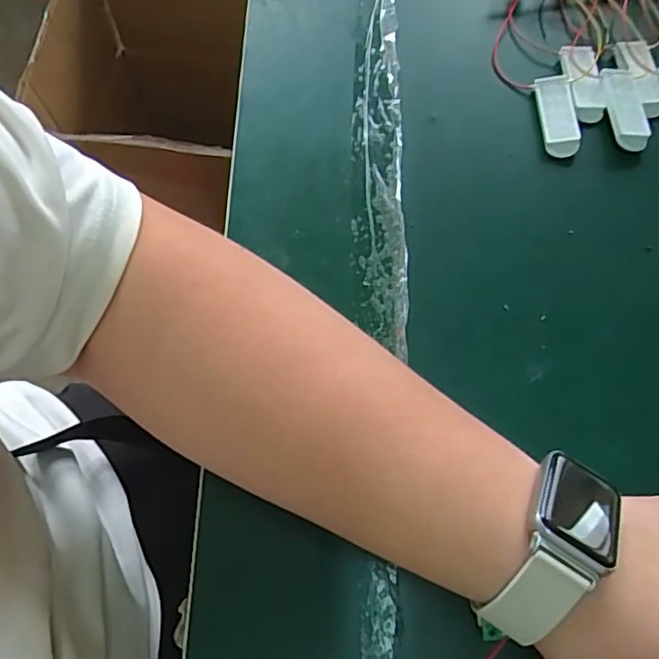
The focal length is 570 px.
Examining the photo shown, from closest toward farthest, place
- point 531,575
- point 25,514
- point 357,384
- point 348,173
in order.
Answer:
point 531,575 → point 357,384 → point 25,514 → point 348,173

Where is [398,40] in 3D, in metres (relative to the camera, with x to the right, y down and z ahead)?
(0.047, -0.196, 0.390)

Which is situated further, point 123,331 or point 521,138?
point 521,138

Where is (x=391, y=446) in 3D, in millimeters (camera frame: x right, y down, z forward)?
(23, 44, 213)

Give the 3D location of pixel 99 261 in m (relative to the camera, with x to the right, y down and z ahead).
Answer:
(-0.093, -0.027, 0.232)

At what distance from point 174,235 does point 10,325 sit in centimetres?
7.3

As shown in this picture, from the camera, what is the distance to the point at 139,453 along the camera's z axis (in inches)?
15.67

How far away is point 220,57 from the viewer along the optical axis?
31.63 inches

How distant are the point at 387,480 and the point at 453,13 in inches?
13.54

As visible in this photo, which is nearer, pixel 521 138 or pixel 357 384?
pixel 357 384

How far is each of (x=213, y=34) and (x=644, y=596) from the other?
800 mm

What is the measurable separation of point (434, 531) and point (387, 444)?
35 millimetres

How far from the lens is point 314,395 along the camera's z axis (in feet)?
0.725

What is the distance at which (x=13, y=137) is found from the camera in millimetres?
218

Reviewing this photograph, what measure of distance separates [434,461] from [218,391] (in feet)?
0.288

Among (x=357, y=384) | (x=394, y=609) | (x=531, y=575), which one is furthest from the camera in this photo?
(x=394, y=609)

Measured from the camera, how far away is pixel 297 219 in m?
0.339

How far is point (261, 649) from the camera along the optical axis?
28.9 centimetres

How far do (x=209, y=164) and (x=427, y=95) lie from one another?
0.272m

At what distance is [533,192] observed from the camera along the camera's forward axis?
34.9 cm

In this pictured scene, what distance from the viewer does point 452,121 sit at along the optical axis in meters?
0.368

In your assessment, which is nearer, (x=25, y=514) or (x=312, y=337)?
(x=312, y=337)

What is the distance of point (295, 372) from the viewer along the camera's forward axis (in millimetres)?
225
